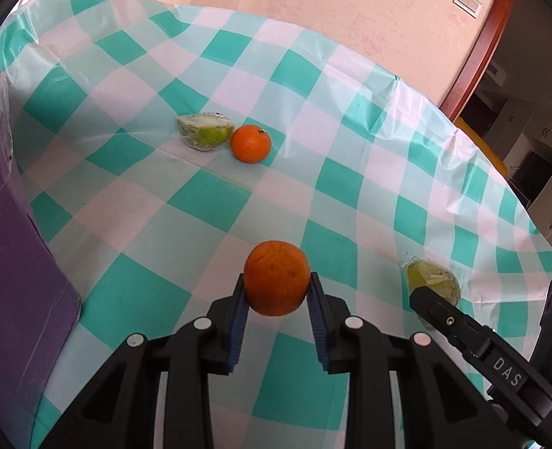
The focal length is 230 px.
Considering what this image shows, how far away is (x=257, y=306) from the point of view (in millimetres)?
106

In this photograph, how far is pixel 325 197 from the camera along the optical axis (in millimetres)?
255

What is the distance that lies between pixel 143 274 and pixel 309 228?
0.145 meters

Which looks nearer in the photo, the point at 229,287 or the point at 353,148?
the point at 229,287

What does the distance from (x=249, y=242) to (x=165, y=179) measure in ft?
0.315

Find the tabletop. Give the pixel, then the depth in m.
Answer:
(214, 203), 0.189 m

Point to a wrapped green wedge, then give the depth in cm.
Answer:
(203,131), 20.4 cm

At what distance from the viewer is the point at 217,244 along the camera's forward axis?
0.534ft

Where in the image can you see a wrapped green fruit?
[433, 279]

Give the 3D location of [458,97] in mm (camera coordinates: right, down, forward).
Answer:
(546, -381, 442)

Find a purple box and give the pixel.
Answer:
(17, 247)

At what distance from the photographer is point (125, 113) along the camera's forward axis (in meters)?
0.183

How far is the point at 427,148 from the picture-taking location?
0.939ft

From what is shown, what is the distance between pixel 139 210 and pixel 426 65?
0.779 m

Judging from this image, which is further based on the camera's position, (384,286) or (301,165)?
(301,165)

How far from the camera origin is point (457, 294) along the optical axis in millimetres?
128

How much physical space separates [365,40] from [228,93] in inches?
22.17

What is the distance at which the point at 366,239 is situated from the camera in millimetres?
231

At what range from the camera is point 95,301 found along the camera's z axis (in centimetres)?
9.9

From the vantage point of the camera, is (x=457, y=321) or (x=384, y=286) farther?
(x=384, y=286)

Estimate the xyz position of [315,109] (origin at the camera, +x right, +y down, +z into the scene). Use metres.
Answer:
(0.052, -0.152, 0.272)
